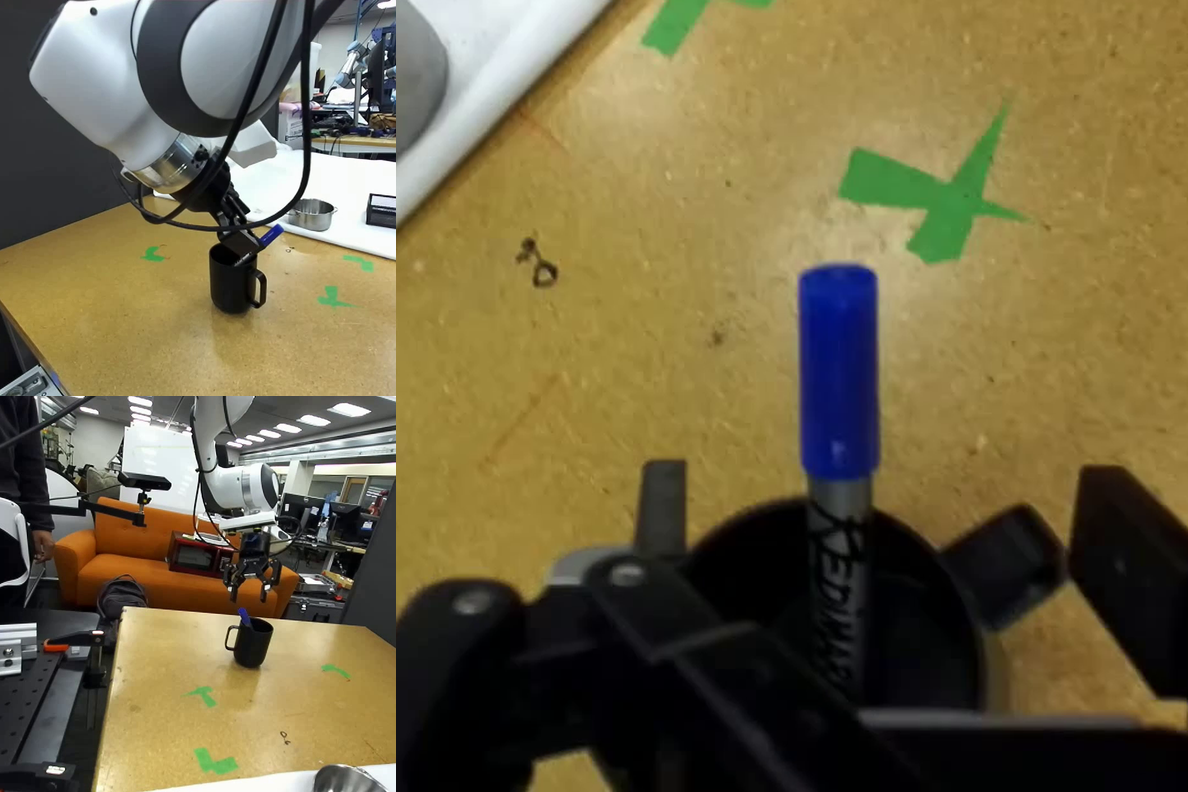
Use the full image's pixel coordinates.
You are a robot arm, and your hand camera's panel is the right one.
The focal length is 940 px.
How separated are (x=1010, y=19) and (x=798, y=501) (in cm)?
24.0

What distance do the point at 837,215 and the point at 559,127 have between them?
0.493ft

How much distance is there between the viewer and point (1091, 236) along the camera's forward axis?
0.339 m

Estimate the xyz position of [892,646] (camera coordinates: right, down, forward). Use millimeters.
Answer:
(23, 59, 226)

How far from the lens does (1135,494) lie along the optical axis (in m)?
0.153

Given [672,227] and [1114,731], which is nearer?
[1114,731]

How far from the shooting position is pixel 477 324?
40.7 centimetres

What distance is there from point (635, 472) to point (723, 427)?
0.128 ft

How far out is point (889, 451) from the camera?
33.6 cm

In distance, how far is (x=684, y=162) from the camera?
1.320 ft

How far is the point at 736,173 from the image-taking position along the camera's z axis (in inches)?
15.43

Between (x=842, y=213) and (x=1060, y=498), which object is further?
(x=842, y=213)

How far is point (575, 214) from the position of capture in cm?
41.1

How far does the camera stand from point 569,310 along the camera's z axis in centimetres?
39.5

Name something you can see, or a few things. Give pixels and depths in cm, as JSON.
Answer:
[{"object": "small dark scribble", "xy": [546, 271], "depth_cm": 40.6}]

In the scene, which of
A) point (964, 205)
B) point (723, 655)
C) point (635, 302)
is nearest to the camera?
point (723, 655)

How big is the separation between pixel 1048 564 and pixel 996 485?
0.266 ft

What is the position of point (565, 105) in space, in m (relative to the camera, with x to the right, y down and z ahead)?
(-0.107, -0.137, 0.436)
